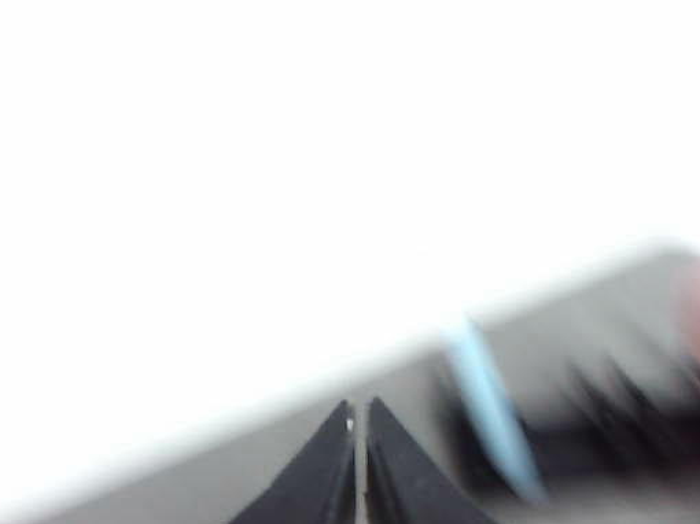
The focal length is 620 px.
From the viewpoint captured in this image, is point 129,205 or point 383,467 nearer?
point 383,467

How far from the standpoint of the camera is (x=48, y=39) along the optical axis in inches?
23.73

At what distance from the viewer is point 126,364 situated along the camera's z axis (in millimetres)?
755

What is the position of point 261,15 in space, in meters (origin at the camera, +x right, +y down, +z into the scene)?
(-0.096, -0.269, 0.687)

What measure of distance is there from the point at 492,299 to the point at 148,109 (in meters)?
0.627

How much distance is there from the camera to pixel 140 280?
0.727 metres

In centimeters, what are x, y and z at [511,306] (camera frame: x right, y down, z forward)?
(27.5, 7.6, 105.5)

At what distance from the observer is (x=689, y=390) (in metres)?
0.832

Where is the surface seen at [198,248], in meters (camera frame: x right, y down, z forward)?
(-0.180, -0.015, 0.747)

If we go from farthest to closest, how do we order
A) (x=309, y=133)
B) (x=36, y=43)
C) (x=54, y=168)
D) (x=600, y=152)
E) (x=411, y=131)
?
(x=600, y=152) > (x=411, y=131) > (x=309, y=133) > (x=54, y=168) > (x=36, y=43)

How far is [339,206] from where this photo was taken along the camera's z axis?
81.9 cm

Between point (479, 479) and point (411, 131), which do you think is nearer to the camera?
point (479, 479)

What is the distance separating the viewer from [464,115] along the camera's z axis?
0.862 meters

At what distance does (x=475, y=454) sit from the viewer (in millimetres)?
703

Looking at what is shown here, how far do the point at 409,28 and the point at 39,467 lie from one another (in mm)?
690

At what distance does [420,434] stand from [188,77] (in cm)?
51.9

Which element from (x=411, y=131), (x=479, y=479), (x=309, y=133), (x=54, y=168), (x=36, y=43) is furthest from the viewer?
(x=411, y=131)

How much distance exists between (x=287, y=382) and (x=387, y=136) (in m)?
0.370

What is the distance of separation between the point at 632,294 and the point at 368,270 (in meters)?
0.481

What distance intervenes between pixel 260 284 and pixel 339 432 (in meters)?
0.705

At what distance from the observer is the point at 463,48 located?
0.821 meters

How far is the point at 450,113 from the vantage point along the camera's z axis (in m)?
0.849

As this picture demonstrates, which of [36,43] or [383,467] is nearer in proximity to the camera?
[383,467]
